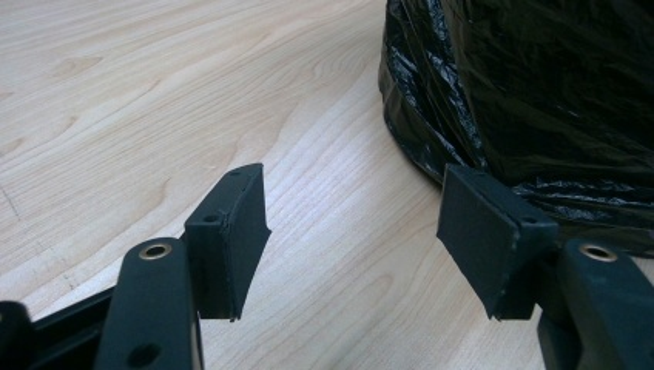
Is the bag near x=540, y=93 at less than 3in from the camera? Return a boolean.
false
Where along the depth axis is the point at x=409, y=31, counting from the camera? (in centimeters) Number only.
20.5
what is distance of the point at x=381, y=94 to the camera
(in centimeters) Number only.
26.4
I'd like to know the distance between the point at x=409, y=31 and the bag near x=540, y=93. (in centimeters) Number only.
10.5
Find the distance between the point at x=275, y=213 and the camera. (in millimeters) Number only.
191
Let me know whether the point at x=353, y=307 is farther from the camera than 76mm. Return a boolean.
true
